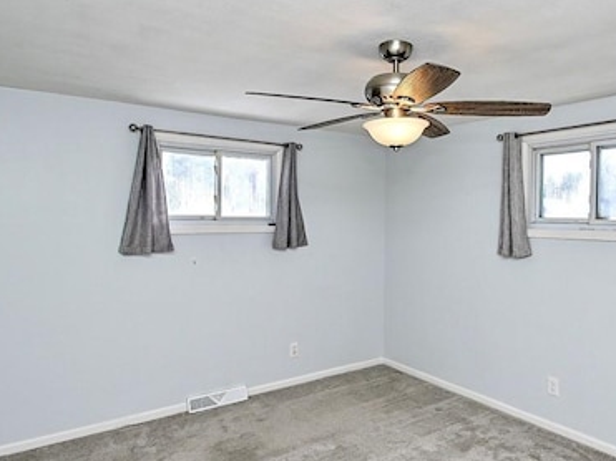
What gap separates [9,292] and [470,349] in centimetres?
327

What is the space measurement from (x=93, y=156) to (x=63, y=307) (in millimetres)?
1024

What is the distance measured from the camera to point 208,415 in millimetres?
3745

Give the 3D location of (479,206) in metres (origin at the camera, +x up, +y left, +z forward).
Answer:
(0.20, -1.40, 3.71)

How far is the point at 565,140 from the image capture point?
3079 mm

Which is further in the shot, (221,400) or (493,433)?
(221,400)

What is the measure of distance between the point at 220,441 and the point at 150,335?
0.95 meters

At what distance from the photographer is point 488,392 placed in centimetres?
365

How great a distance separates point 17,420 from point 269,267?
6.32ft

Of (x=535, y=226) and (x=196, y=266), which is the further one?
(x=196, y=266)

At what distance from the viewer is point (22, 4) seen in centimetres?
195

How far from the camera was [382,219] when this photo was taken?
471cm

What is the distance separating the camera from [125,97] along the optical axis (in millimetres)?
3381

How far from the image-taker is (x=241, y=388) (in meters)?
4.04

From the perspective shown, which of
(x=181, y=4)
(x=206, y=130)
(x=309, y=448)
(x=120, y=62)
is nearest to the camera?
(x=181, y=4)

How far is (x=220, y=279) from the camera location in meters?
3.99

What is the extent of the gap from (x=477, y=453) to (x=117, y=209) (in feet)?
9.58

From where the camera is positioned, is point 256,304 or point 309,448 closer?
point 309,448

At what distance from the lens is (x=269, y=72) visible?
8.60 feet

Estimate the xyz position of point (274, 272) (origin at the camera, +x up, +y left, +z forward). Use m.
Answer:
(-0.36, 0.25, 4.23)

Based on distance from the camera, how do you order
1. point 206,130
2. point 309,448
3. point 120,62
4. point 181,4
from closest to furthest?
point 181,4 → point 120,62 → point 309,448 → point 206,130

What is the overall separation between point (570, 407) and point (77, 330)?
3383 millimetres

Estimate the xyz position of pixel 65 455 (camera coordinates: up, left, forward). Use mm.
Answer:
(-1394, 1463, 3253)
